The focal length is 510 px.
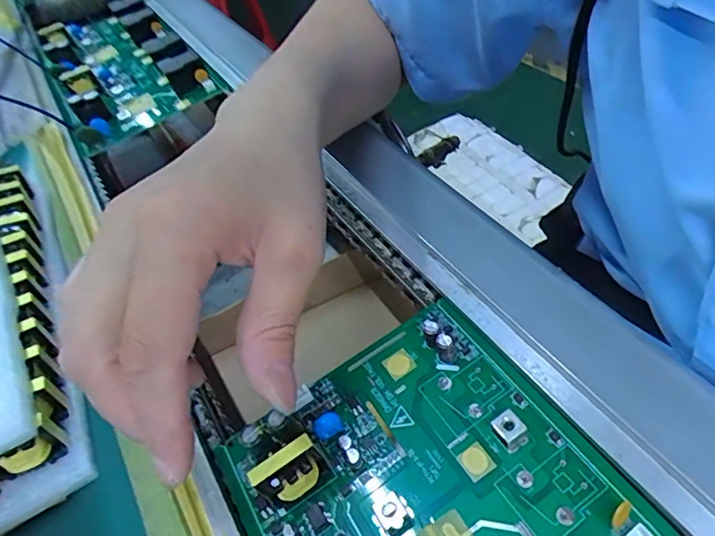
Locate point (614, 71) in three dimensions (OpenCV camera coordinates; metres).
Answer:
(0.113, -0.086, 0.220)

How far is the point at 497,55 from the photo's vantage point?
0.300 meters

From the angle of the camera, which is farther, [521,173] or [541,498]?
[521,173]

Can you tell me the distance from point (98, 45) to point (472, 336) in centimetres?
53.6

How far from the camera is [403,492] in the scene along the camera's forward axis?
192 mm

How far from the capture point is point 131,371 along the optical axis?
0.497 feet

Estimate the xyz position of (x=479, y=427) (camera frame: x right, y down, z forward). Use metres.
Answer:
(0.049, 0.064, 0.201)

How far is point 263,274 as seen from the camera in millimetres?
177

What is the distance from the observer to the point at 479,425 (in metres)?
0.202

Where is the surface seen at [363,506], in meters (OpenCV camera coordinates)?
(0.002, 0.090, 0.193)

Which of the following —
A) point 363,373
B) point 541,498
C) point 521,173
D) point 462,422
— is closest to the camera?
point 541,498

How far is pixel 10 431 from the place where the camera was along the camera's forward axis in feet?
0.626

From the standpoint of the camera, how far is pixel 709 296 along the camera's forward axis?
0.186 m

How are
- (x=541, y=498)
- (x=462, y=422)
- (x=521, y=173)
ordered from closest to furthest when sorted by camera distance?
(x=541, y=498)
(x=462, y=422)
(x=521, y=173)

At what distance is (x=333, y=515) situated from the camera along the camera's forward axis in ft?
0.634

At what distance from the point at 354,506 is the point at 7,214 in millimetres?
246

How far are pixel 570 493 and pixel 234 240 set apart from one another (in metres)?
0.147

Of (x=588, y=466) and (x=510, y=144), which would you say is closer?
(x=588, y=466)

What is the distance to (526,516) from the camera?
0.177 meters

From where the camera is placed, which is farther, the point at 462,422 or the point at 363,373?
the point at 363,373

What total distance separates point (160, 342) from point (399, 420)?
10.4cm

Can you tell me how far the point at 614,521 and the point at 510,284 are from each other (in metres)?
0.102

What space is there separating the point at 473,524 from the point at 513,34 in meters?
0.251
